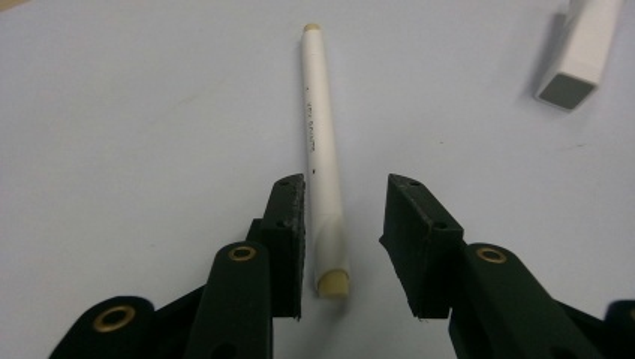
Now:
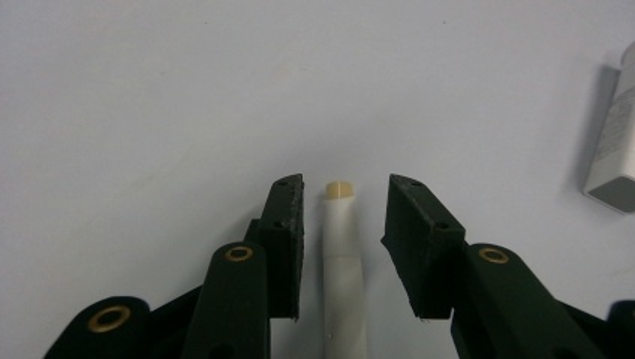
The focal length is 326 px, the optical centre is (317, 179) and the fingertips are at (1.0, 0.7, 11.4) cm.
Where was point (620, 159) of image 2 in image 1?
[558, 63]
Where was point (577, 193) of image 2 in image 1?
[531, 99]
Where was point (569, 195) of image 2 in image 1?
[525, 100]
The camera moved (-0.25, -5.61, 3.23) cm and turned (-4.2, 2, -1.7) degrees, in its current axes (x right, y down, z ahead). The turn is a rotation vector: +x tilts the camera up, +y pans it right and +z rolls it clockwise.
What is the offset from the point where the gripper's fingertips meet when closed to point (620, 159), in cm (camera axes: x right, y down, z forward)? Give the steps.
Match in image 1: (558, 63)
Lens distortion: small
Without the rotation = (558, 63) rotated by (4.2, -2, 1.7) degrees = (551, 46)
Disparity in y = 46 - 159 = -113 px
Pixels from centre = 46 - 179 = -133 px
Depth = (focal length · move down - pixels from centre · move ahead) / disparity = (326 · (-5.61) - (-133) · 3.23) / (-113) = (-1828.86 - (-429.59)) / (-113) = -1399.27 / (-113) = 12.4 cm
Right of the camera = (x - centre x) · depth / focal length = (620 - 317) · 12.4 / 326 = 11.5 cm
Down from the camera = (y - centre y) · depth / focal length = (159 - 179) · 12.4 / 326 = -0.8 cm
Offset = (right, down, depth) - fingertips = (11.5, -0.8, 12.4) - (1.0, 0.7, 11.4) = (10.5, -1.5, 1.0) cm
Between the fingers? no
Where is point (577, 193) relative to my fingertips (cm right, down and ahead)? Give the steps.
Match in image 1: (531, 99)
Lens distortion: small
Without the rotation = (531, 99) rotated by (4.2, -2, 1.7) degrees = (522, 82)
Disparity in y = 82 - 193 = -111 px
Pixels from centre = 82 - 179 = -97 px
Depth = (focal length · move down - pixels from centre · move ahead) / disparity = (326 · (-5.61) - (-97) · 3.23) / (-111) = (-1828.86 - (-313.31)) / (-111) = -1515.55 / (-111) = 13.7 cm
Right of the camera = (x - centre x) · depth / focal length = (577 - 317) · 13.7 / 326 = 10.9 cm
Down from the camera = (y - centre y) · depth / focal length = (193 - 179) · 13.7 / 326 = 0.6 cm
Offset = (right, down, depth) - fingertips = (10.9, 0.6, 13.7) - (1.0, 0.7, 11.4) = (9.9, -0.1, 2.3) cm
Between the fingers? no
